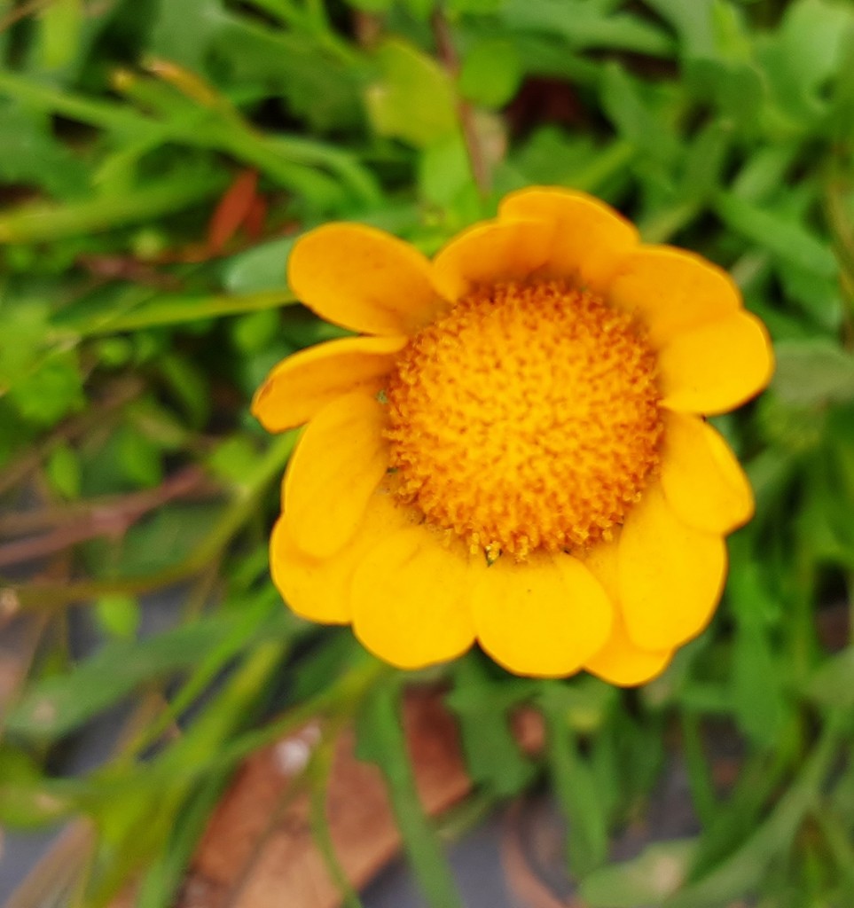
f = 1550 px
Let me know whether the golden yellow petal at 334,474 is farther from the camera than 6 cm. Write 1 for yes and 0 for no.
1

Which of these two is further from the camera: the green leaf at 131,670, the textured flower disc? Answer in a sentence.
The green leaf is further.

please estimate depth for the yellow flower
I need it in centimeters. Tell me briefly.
10.5 cm or so.

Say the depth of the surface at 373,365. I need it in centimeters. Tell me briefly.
Close to 10.7 cm.

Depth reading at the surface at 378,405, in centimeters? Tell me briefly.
Maybe 11.0 cm.

